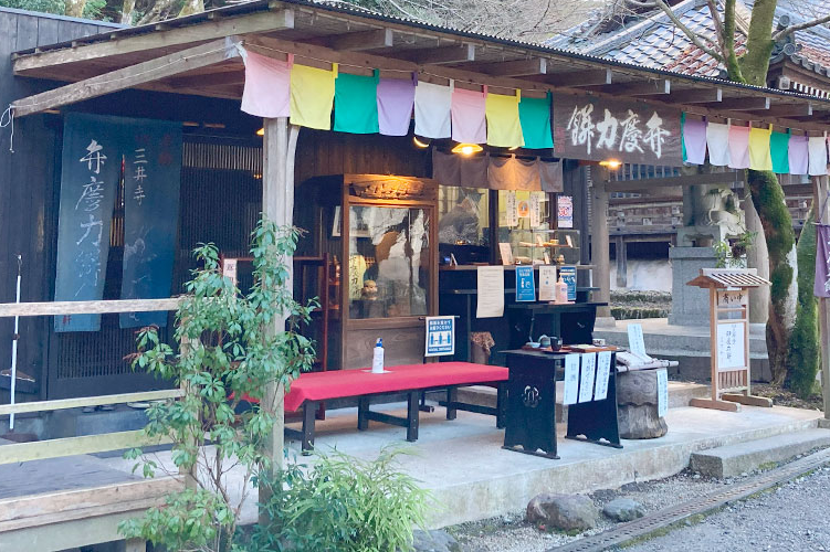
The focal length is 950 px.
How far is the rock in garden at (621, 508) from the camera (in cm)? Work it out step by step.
Endpoints: (602, 512), (644, 506)
Real span ~ 32.3 cm
Span in pixels = sqrt((644 - 602)**2 + (512 - 506)**2) = 42 px
Depth = focal length * real span / span in pixels = 950 * 32.3 / 42 = 730.6 cm
